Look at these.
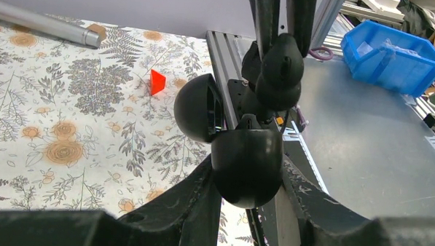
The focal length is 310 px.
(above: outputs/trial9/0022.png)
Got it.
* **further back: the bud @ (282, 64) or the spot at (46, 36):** the spot at (46, 36)
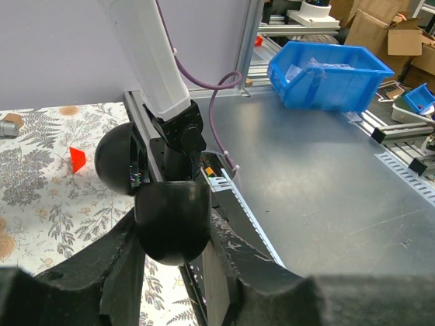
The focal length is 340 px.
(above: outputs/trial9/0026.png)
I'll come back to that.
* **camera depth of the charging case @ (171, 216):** 0.093 m
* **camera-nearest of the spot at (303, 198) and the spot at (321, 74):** the spot at (303, 198)
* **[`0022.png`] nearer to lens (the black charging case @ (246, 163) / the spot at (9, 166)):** the black charging case @ (246, 163)
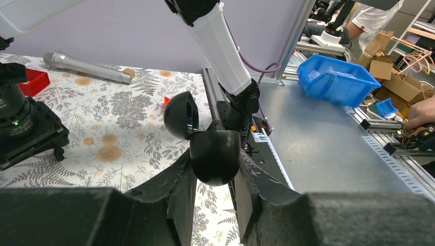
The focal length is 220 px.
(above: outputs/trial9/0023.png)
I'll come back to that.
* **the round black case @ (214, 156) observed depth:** 0.095 m
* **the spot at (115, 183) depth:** 0.394 m
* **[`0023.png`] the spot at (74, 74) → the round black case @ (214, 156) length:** 0.676 m
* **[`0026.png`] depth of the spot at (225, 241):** 0.101 m
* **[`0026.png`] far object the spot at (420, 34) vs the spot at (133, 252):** the spot at (420, 34)
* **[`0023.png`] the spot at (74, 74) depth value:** 0.614 m
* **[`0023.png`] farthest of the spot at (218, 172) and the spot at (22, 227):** the spot at (218, 172)
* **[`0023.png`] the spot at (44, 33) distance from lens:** 0.628 m
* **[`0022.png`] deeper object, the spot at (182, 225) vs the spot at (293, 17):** the spot at (293, 17)
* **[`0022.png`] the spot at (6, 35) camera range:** 0.592 m
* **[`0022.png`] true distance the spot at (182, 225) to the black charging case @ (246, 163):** 0.032 m
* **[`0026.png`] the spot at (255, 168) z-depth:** 0.635 m
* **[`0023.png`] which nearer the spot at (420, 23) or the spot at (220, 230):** the spot at (220, 230)
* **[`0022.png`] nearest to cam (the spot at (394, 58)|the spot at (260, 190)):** the spot at (260, 190)
